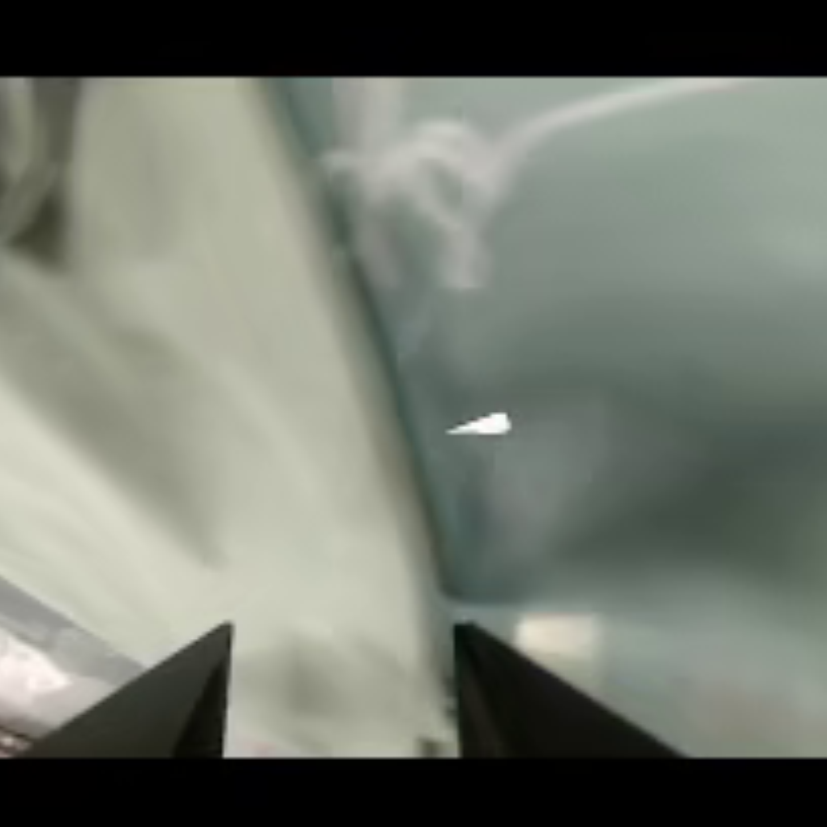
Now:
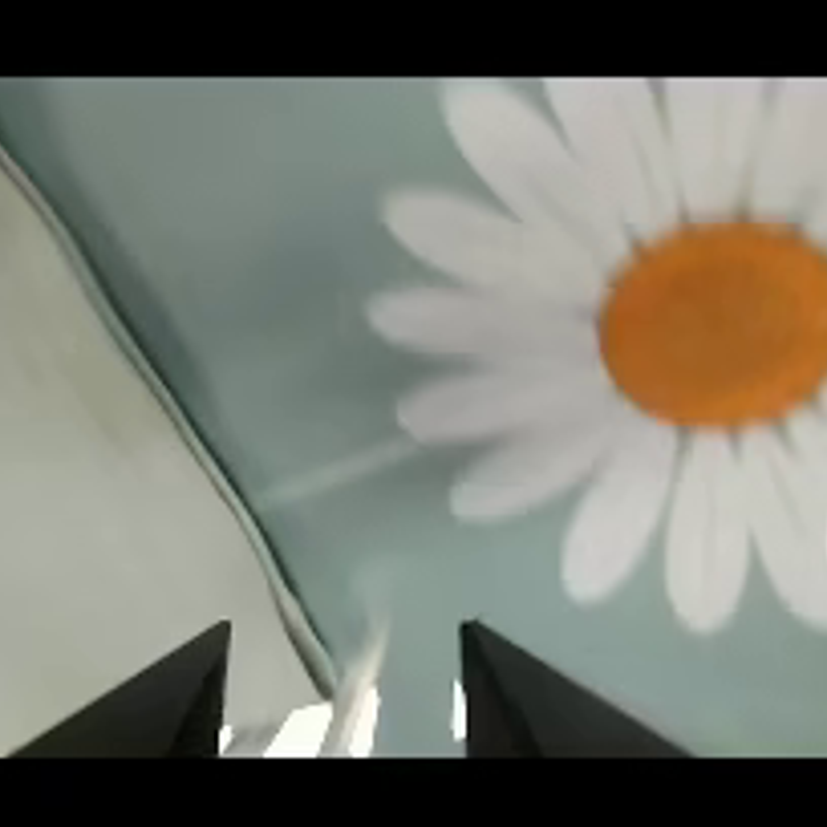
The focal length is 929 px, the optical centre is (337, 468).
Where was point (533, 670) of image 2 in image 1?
on the gripper
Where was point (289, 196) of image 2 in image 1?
out of view
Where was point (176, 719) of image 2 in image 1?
on the gripper
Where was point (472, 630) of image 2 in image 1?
on the gripper
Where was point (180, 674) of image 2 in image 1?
on the gripper
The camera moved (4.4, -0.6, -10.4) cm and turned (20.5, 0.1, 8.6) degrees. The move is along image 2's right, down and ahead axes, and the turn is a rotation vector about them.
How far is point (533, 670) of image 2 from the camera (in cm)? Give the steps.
Same point in image 1: it moves with the camera, so can't triangulate
Depth: about 16.6 cm
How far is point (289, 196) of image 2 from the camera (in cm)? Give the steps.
Same point in image 1: out of view, so can't triangulate
Depth: about 18.0 cm
